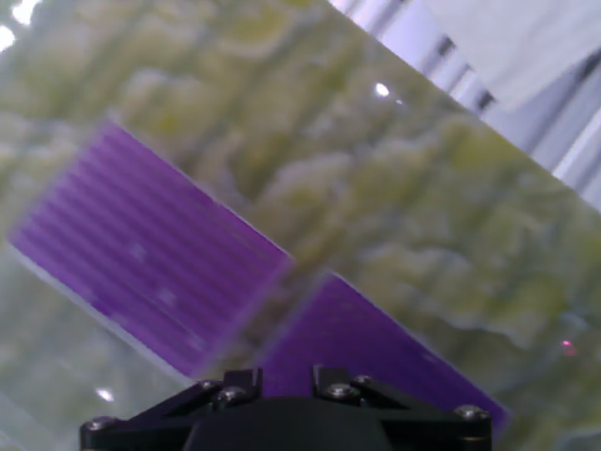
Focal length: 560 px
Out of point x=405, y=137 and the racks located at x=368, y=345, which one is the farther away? Point x=405, y=137.
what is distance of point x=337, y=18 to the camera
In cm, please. Approx. 34.2 cm.
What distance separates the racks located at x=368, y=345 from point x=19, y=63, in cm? Approx. 25.7 cm.
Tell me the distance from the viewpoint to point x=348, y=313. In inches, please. Approx. 11.4 in.
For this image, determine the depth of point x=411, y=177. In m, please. Approx. 0.341 m.
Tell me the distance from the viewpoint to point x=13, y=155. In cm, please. Approx. 32.9 cm.
